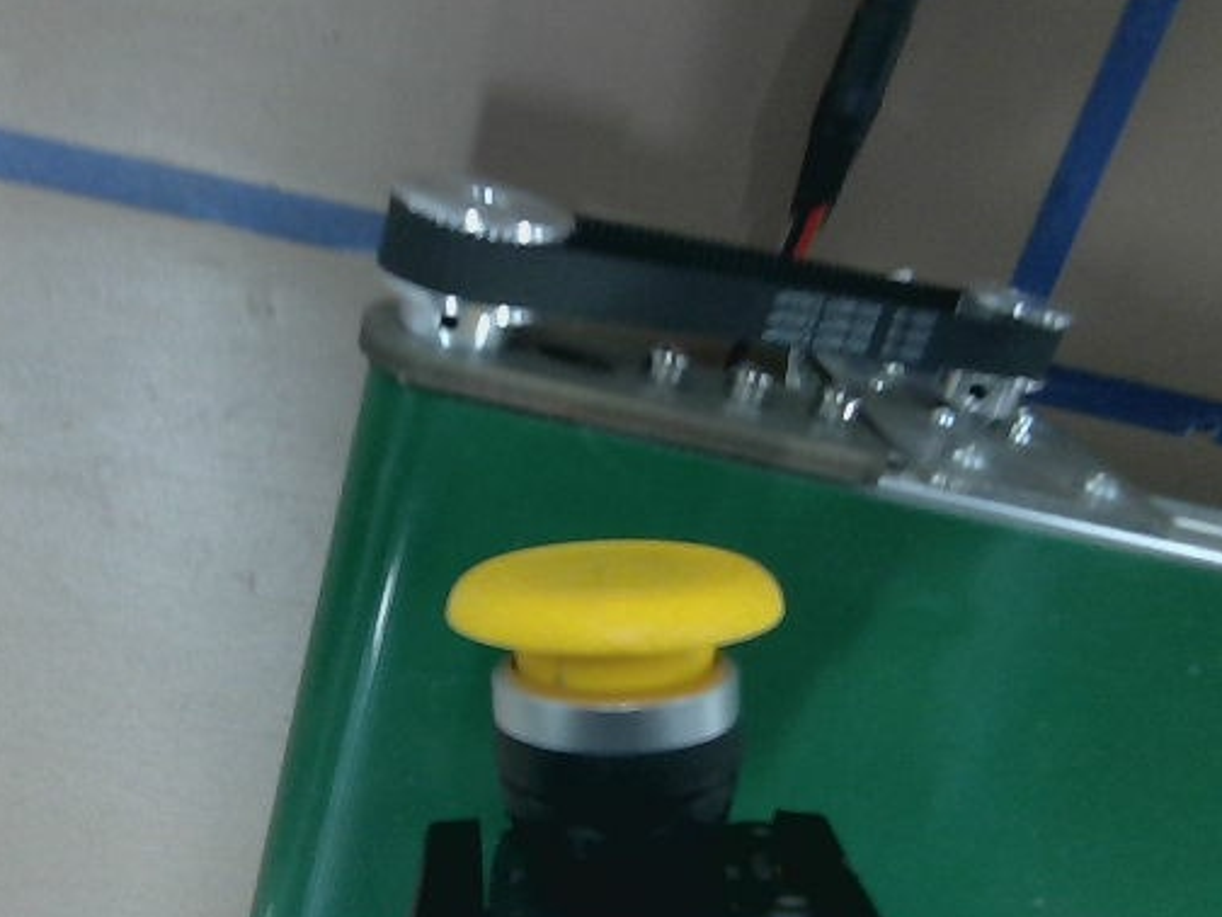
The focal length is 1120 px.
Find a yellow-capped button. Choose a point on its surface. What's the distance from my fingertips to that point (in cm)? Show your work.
Where the fingertips would meet: at (622, 883), depth ≈ 16.0 cm
Yellow-capped button: at (602, 619), depth ≈ 13.5 cm
Forward = object depth - fingertip depth = 13.5 - 16.0 = -2.5 cm
Right of the fingertips ≈ -0.4 cm
Down from the fingertips ≈ -4.1 cm
Straight-line distance = sqrt(forward^2 + right^2 + down^2) = sqrt((-2.5)^2 + (-0.4)^2 + (-4.1)^2) = 4.8 cm
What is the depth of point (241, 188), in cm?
22.0
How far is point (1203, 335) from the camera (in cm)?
24.6
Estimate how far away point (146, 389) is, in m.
0.237
